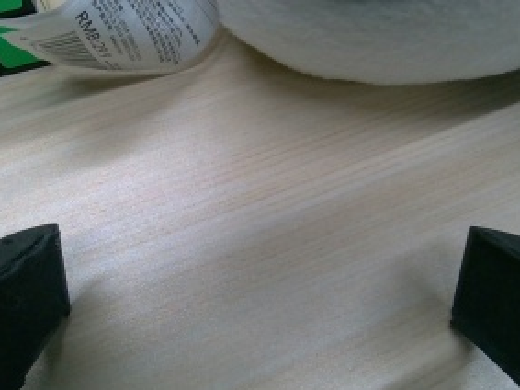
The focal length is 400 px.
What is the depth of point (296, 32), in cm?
10.0
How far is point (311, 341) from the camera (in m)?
0.094
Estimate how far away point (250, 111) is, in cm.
12.5
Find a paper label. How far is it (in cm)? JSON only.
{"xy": [147, 35], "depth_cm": 11.2}
